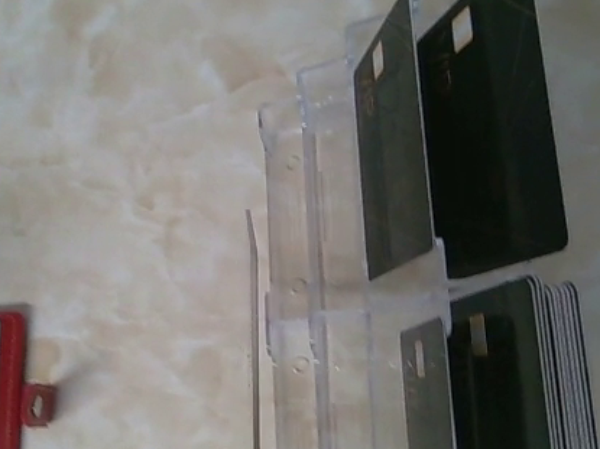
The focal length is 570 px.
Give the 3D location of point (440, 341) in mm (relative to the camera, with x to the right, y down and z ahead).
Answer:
(40, 34, 163)

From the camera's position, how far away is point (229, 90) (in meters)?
0.31

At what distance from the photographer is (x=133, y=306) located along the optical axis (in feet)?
0.96

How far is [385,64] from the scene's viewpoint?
0.20 metres

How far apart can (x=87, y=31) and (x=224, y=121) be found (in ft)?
0.39

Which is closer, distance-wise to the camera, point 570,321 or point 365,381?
point 570,321

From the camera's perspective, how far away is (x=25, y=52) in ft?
1.18

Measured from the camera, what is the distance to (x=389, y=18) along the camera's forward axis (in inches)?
7.72

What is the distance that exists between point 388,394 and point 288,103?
5.95 inches

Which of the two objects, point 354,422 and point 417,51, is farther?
point 354,422

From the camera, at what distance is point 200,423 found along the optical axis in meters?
0.27

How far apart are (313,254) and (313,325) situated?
34mm

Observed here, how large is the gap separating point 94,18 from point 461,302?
291 millimetres

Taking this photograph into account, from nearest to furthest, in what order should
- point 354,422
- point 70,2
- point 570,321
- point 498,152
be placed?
point 570,321 < point 498,152 < point 354,422 < point 70,2

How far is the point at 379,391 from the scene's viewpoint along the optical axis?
0.25 metres

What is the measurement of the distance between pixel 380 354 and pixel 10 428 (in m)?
0.20

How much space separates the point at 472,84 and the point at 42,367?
0.26 meters

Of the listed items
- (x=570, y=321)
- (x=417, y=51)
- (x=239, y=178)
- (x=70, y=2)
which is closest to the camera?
(x=570, y=321)

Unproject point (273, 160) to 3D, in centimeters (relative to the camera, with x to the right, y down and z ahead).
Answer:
(-1.3, -3.1, 29.0)

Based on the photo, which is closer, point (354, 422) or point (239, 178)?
point (354, 422)

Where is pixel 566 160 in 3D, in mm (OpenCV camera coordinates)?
(112, -26, 252)

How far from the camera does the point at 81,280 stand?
0.999ft

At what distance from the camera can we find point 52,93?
34.3 centimetres
